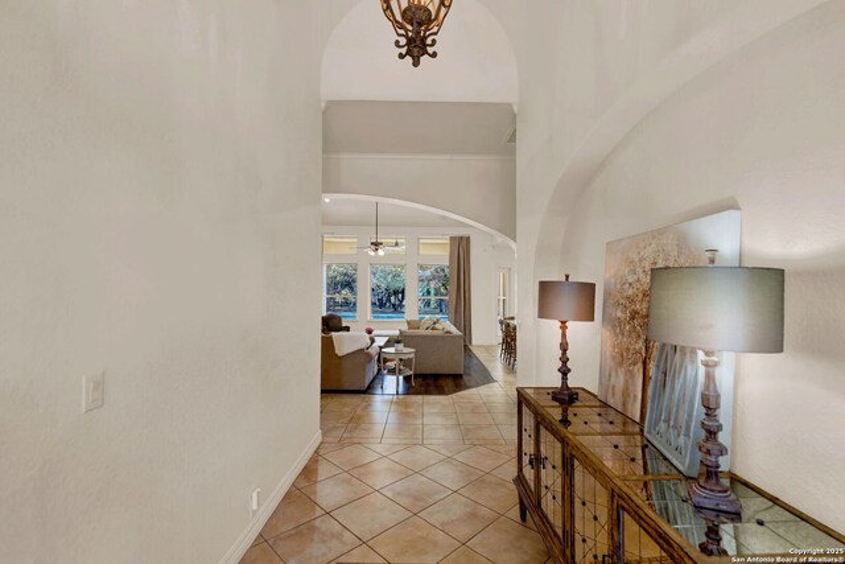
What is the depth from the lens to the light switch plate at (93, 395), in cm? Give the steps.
Edges: (92, 374), (92, 410)
Physical size across the line of sight ≈ 11.6 cm
Apparent size = 410 − 374 = 36 px
Focal length ≈ 370 px
Distance = focal length × physical size ÷ apparent size = 370 × 11.6 ÷ 36 = 119.2 cm
